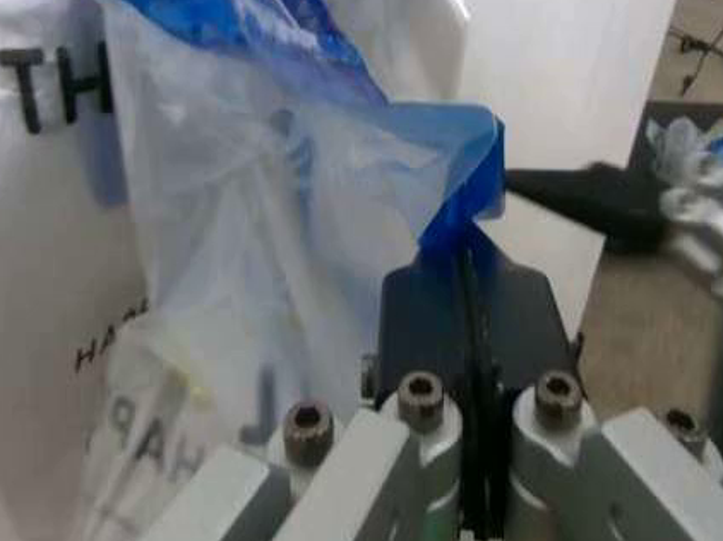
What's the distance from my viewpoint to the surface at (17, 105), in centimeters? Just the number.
28

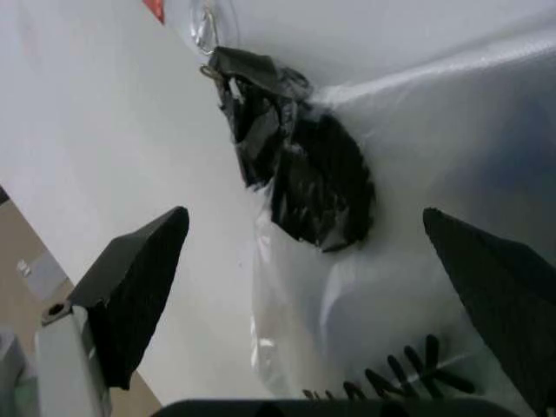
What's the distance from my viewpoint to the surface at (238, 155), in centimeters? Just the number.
17

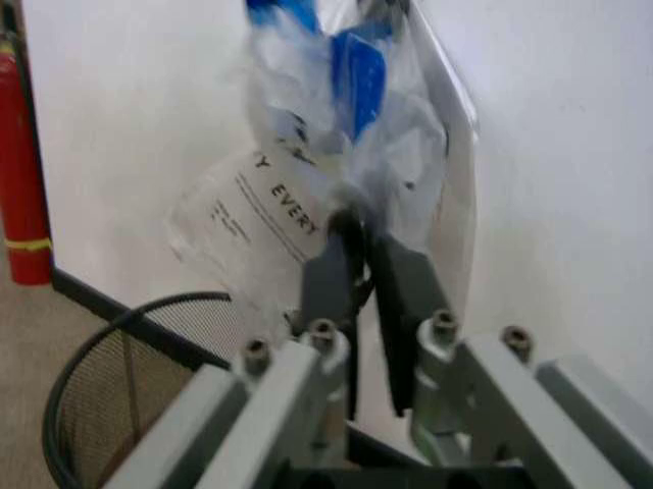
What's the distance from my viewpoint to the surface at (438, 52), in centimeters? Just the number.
41

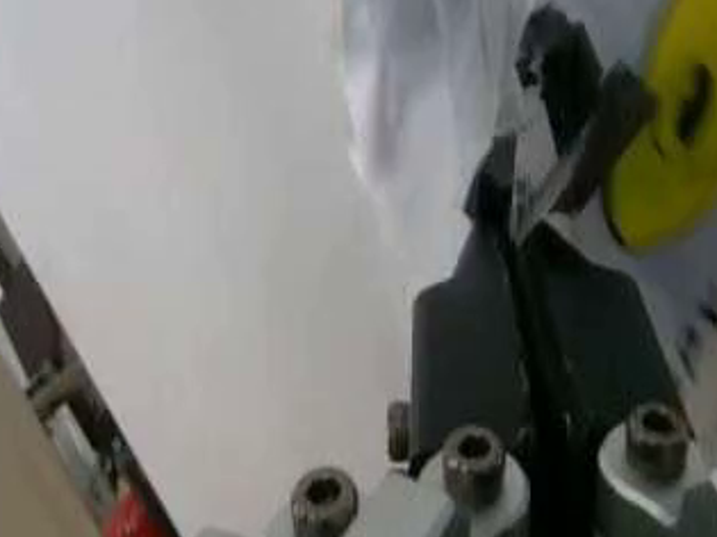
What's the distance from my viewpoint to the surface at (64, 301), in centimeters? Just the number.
91

